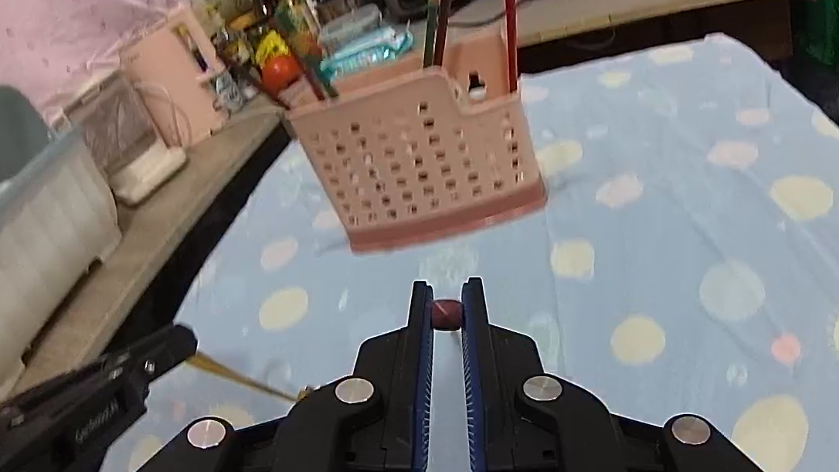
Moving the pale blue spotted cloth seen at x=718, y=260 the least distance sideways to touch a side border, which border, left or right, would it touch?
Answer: right
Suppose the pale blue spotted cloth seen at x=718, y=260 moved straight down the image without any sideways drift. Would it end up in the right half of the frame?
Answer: yes
